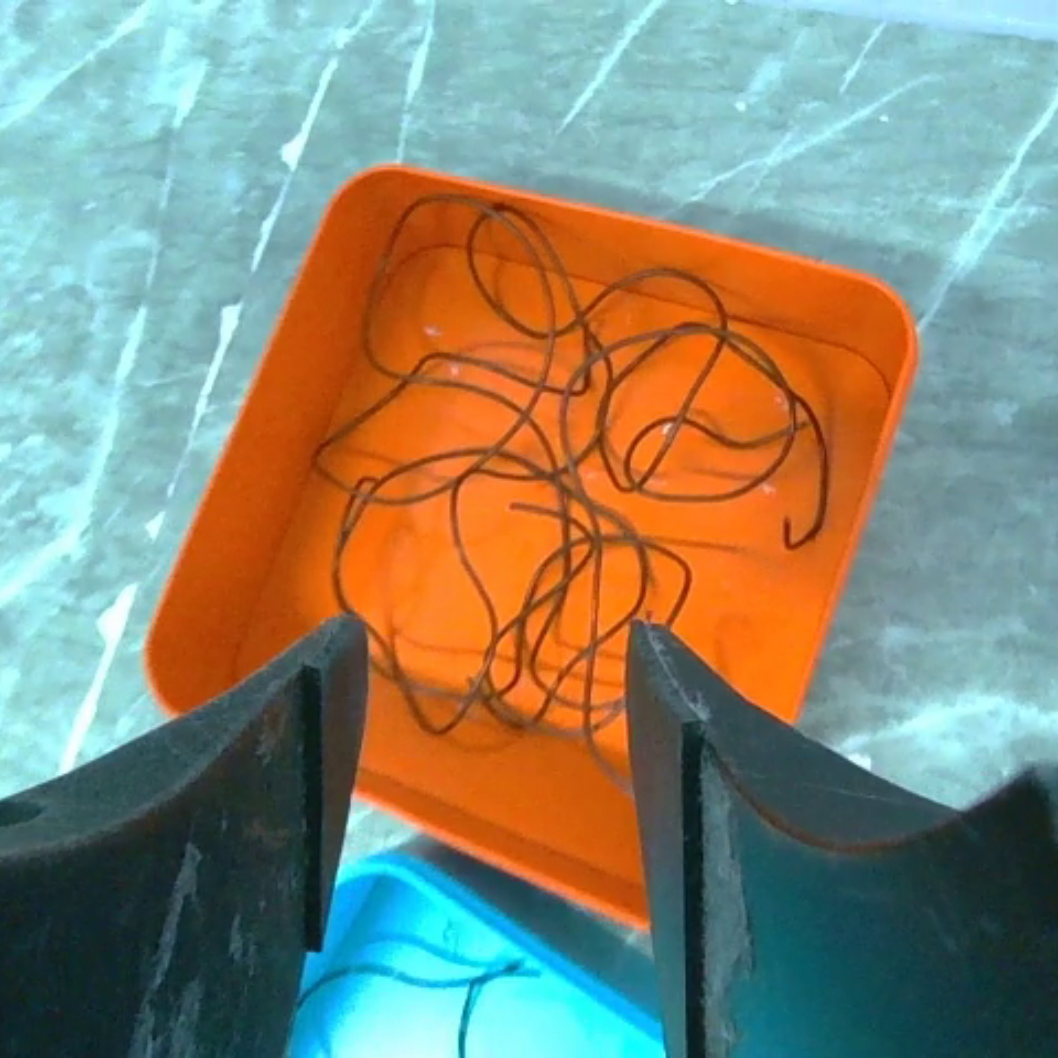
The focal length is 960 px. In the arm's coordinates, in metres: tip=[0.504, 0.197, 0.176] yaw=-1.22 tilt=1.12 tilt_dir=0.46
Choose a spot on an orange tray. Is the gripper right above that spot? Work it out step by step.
Orange tray: at (510, 792)
Spot straight below the gripper: (623, 703)
Error right in the picture ~ -0.036 m
Error up in the picture ~ -0.027 m
Picture right, in the arm's axes = (cos(yaw), sin(yaw)) = (cos(-1.22), sin(-1.22)) = (0.344, -0.939)
Picture up, in the arm's axes = (-sin(yaw), cos(yaw)) = (0.939, 0.344)
Move = error right * picture right + error up * picture up = -0.036 * (0.344, -0.939) + (-0.027) * (0.939, 0.344) = (-0.038, 0.025) m
Goal = tip + move = (0.504, 0.197) + (-0.038, 0.025) = (0.466, 0.222) m
Length of the move = sqrt((-0.038)**2 + 0.025**2) = 0.045 m
Lined up (within 0.02 m)? 0.045 >= 0.02, so no
